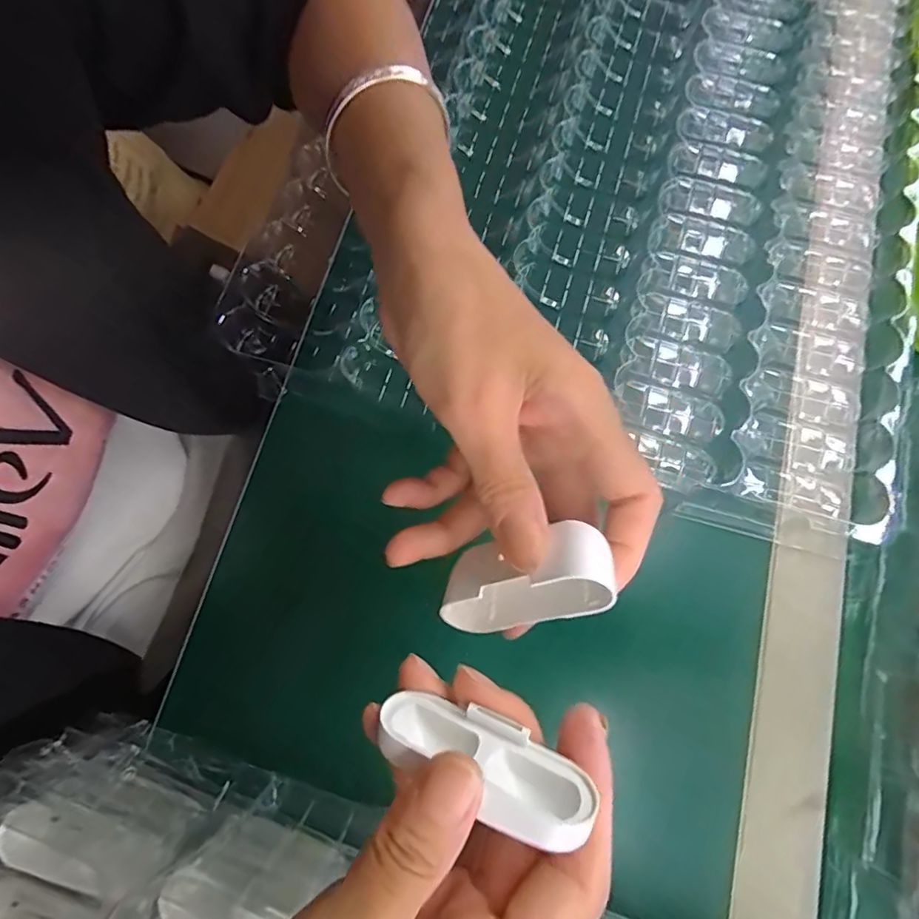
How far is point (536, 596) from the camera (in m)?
0.179
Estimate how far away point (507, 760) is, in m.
0.147
